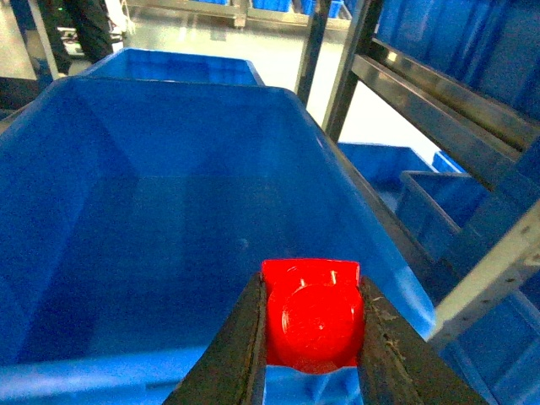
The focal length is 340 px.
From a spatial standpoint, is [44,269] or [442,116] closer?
[44,269]

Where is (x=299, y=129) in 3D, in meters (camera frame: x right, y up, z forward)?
(0.034, 0.111, 0.463)

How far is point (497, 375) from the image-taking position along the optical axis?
0.500 m

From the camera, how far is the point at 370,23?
837 millimetres

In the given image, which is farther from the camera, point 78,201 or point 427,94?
point 427,94

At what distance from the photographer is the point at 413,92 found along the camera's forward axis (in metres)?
0.641

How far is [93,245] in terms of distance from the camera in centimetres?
44.3

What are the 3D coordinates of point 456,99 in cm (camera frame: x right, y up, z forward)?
(31.0, 19.1, 57.4)

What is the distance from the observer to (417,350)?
0.070 meters

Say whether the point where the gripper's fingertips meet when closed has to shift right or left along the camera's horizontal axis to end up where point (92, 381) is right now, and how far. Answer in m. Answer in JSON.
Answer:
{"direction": "left", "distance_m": 0.095}

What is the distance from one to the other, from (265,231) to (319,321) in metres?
0.431

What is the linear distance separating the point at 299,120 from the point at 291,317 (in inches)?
16.27

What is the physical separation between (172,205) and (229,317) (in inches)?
18.85

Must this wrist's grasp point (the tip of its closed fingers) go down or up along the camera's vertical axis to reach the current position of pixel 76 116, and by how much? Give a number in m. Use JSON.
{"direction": "up", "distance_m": 0.151}

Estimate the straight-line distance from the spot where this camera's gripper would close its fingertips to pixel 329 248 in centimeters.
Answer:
25.7

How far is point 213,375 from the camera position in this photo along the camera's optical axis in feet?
0.215

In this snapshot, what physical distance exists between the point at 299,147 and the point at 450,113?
278 millimetres

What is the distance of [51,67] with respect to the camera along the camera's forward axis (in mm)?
824

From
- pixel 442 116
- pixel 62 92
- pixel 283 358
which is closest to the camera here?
pixel 283 358

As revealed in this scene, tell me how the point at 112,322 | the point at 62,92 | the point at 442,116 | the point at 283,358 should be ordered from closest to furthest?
the point at 283,358 < the point at 112,322 < the point at 62,92 < the point at 442,116

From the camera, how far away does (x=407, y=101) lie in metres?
0.662

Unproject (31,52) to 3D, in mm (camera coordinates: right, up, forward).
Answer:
(-567, 372, 793)

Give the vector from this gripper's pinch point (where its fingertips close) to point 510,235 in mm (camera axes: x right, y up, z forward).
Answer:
(200, 1, 198)

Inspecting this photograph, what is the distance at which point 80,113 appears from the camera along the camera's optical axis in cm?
47.1

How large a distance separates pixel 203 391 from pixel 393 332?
0.041 meters

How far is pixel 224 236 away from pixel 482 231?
0.323m
